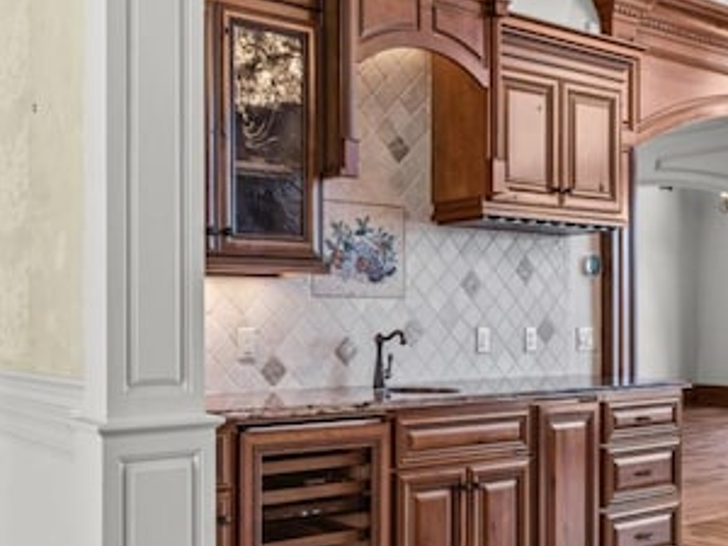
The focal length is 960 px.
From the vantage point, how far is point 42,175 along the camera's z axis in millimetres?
2657

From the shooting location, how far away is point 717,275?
13.9m

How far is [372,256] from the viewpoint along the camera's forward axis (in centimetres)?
410

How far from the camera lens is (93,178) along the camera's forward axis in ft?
7.50

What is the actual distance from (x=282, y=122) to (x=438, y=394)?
1180mm

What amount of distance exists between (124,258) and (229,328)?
139cm

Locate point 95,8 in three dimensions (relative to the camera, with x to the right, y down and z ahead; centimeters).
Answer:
(-65, -64, 229)

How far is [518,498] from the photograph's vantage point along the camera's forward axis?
12.0 feet

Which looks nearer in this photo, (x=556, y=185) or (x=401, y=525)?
(x=401, y=525)

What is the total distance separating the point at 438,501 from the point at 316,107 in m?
1.47

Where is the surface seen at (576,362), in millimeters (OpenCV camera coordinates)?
(1063, 460, 4965)

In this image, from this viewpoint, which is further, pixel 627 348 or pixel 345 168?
pixel 627 348

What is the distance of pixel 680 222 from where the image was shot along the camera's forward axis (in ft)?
46.4

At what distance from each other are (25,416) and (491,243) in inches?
100

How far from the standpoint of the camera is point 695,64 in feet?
18.2

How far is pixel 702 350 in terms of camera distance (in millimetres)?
14001

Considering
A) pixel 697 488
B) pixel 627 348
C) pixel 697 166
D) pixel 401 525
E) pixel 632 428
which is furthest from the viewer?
pixel 697 166

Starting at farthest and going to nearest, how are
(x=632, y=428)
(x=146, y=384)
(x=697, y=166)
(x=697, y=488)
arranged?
(x=697, y=166) > (x=697, y=488) > (x=632, y=428) > (x=146, y=384)

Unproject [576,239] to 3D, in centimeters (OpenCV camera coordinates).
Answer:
(106, -17, 499)

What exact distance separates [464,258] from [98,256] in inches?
98.0

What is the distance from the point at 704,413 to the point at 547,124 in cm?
931

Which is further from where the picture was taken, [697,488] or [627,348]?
[697,488]

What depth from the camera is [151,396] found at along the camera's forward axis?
2.29 meters
